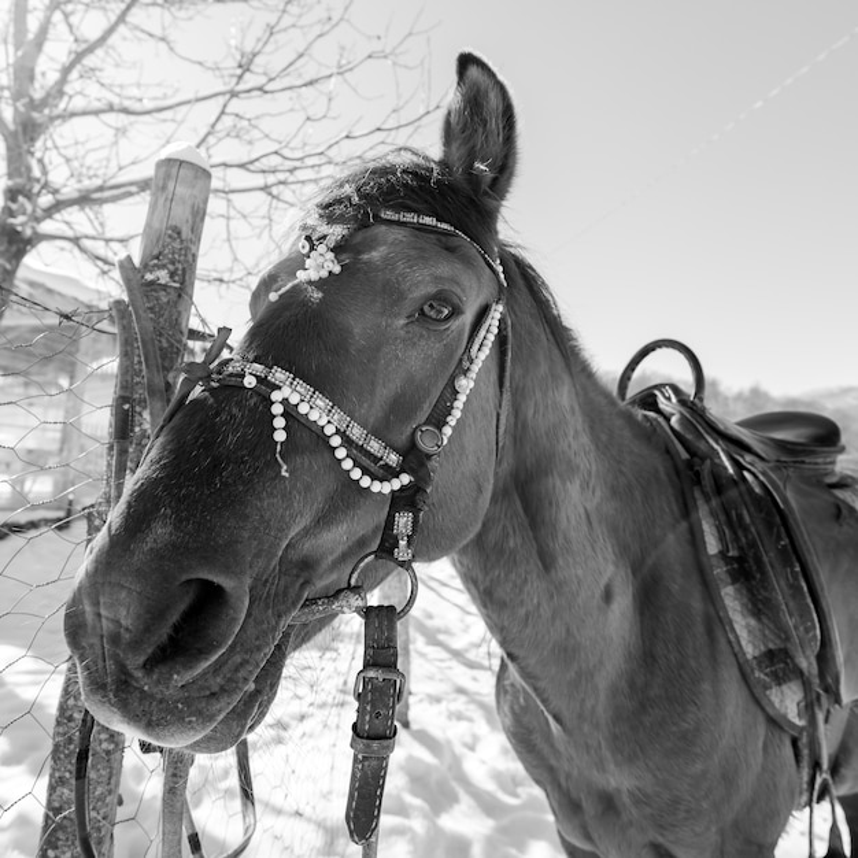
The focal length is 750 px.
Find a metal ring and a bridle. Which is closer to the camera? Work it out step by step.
Metal ring: at (655, 347), depth: about 123.2 cm
Bridle: at (399, 516), depth: about 68.7 cm
Comparison: 68.7 < 123.2
Closer to the camera: bridle
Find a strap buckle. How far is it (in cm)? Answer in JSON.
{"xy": [381, 676], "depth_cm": 66.5}
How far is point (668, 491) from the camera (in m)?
1.01
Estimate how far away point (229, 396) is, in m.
0.64
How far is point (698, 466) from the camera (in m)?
1.05
